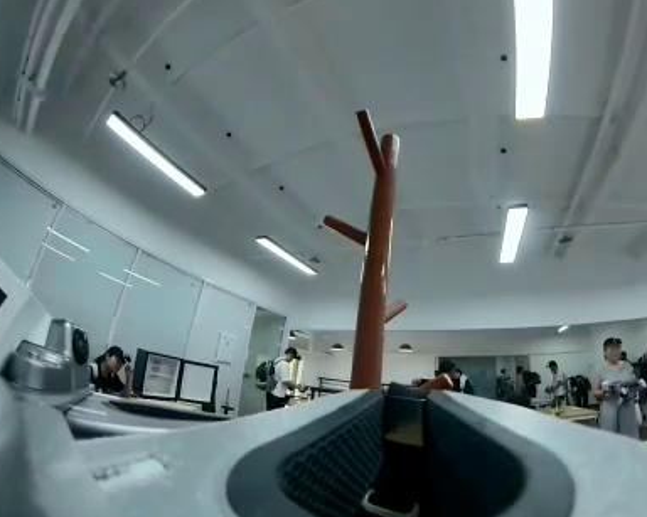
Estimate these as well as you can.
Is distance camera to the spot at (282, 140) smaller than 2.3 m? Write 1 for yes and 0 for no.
0
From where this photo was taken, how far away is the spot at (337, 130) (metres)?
2.66
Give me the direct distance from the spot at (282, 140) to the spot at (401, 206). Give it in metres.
1.82
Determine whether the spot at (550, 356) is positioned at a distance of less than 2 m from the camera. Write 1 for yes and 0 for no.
0
